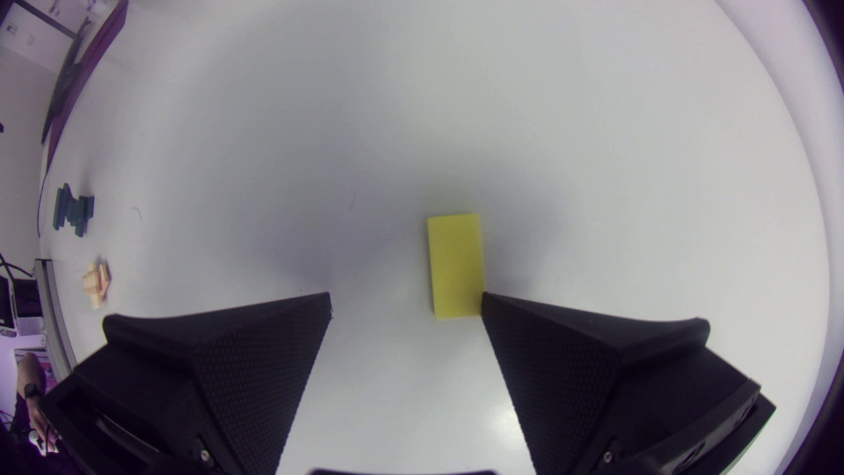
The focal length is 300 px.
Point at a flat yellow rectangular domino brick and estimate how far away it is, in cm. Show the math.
Pixel: (455, 263)
Opposite edges: (452, 214), (460, 317)
Size in pixels = √((460 − 452)² + (317 − 214)²) = 103 px
Physical size ≈ 4.2 cm
Depth = focal length × physical size ÷ size in pixels = 300 × 4.2 ÷ 103 = 12.2 cm
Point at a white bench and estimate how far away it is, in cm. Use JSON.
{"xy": [396, 132], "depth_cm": 13.0}
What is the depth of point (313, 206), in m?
0.13
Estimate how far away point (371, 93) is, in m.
0.13
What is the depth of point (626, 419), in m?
0.04
